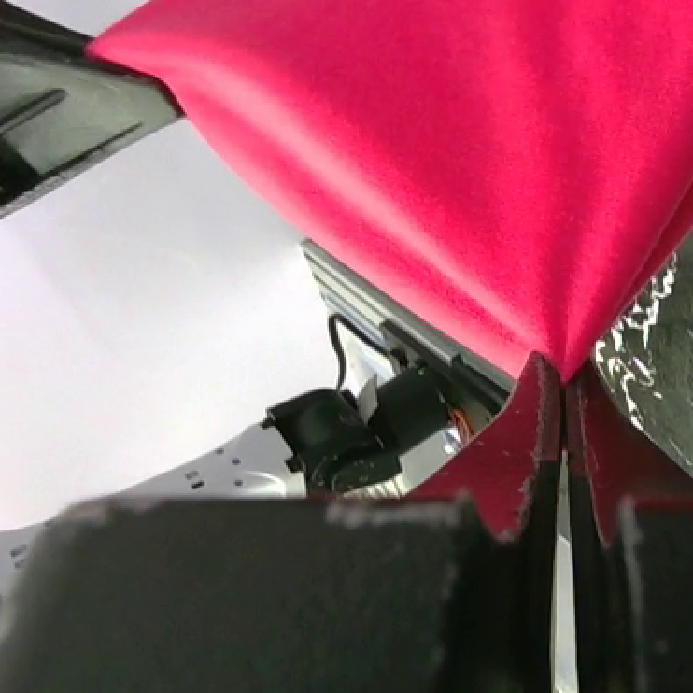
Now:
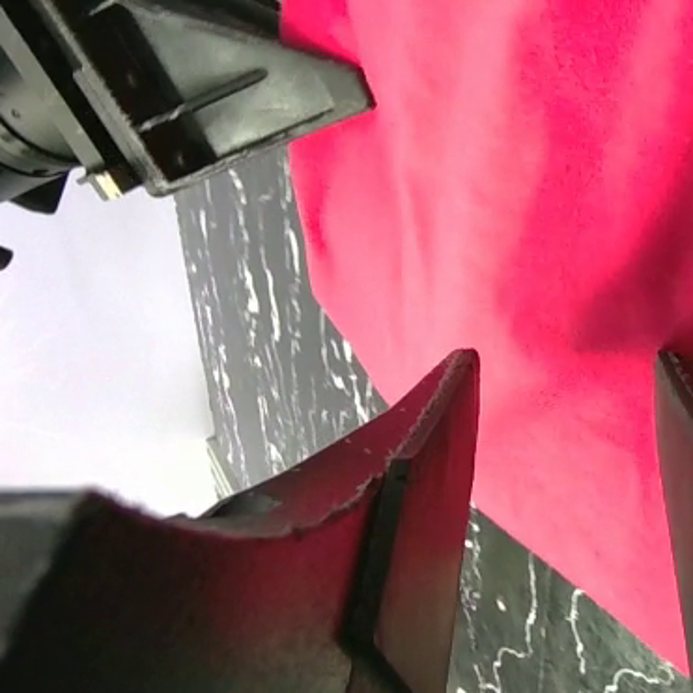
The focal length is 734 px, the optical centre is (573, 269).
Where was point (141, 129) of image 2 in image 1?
out of view
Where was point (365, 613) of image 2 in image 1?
on the gripper
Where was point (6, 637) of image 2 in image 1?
on the gripper
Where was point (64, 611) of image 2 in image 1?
on the gripper
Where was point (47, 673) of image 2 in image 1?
on the gripper
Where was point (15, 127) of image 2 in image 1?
out of view
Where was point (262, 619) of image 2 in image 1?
on the gripper
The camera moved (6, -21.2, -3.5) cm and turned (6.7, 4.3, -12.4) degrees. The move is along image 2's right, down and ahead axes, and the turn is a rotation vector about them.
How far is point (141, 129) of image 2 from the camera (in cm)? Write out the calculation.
Same point in image 1: out of view, so can't triangulate
Depth: about 24.4 cm
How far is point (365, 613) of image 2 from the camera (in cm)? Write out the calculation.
Same point in image 1: it moves with the camera, so can't triangulate
Depth: about 6.8 cm
